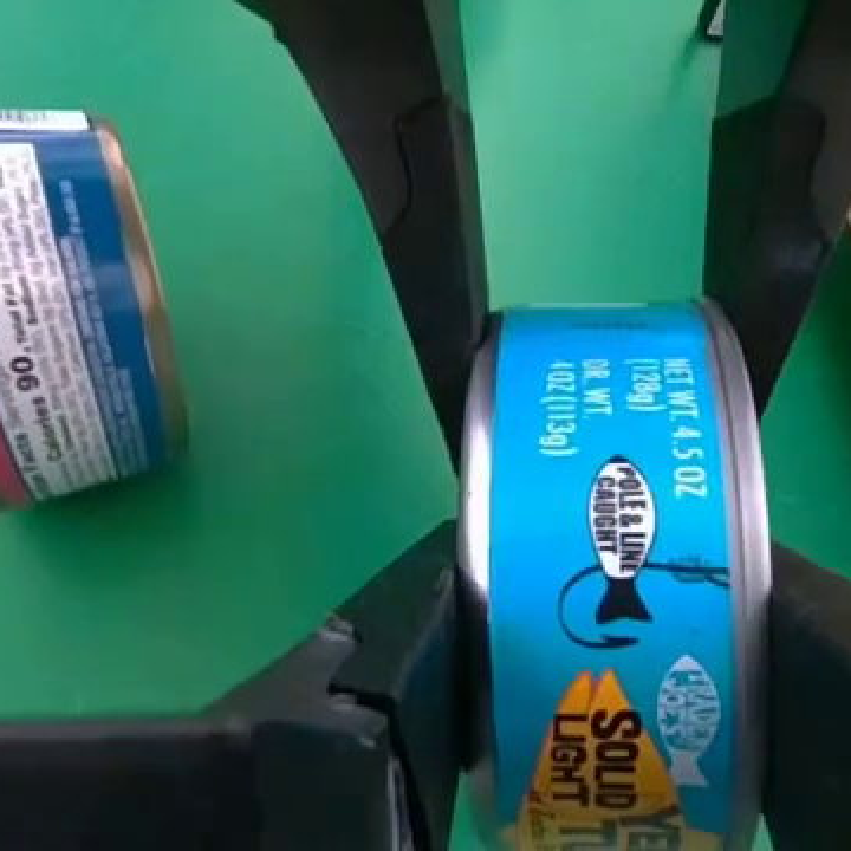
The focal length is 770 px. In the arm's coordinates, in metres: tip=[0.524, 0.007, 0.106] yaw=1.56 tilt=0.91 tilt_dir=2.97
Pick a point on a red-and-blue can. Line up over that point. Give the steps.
Red-and-blue can: at (8, 308)
Going straight down, the gripper lands at: (591, 554)
Error right in the picture ≈ -0.097 m
Error up in the picture ≈ 0.044 m
Picture right, in the arm's axes = (cos(yaw), sin(yaw)) = (cos(1.56), sin(1.56)) = (0.011, 1.000)
Picture up, in the arm's axes = (-sin(yaw), cos(yaw)) = (-1.000, 0.011)
Move = error right * picture right + error up * picture up = -0.097 * (0.011, 1.000) + 0.044 * (-1.000, 0.011) = (-0.045, -0.097) m
New position = tip + move = (0.524, 0.007) + (-0.045, -0.097) = (0.479, -0.090) m
Length of the move = sqrt((-0.045)^2 + (-0.097)^2) = 0.107 m
Already lined up (within 0.02 m)? 0.107 >= 0.02, so no
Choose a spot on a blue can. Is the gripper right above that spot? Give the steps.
Blue can: at (622, 568)
Going straight down, the gripper lands at: (591, 554)
Error right in the picture ≈ -0.004 m
Error up in the picture ≈ -0.011 m
Picture right, in the arm's axes = (cos(yaw), sin(yaw)) = (cos(1.56), sin(1.56)) = (0.011, 1.000)
Picture up, in the arm's axes = (-sin(yaw), cos(yaw)) = (-1.000, 0.011)
Move = error right * picture right + error up * picture up = -0.004 * (0.011, 1.000) + (-0.011) * (-1.000, 0.011) = (0.011, -0.004) m
New position = tip + move = (0.524, 0.007) + (0.011, -0.004) = (0.535, 0.003) m
Length of the move = sqrt(0.011^2 + (-0.004)^2) = 0.012 m
Lined up (within 0.02 m)? 0.012 < 0.02, so yes
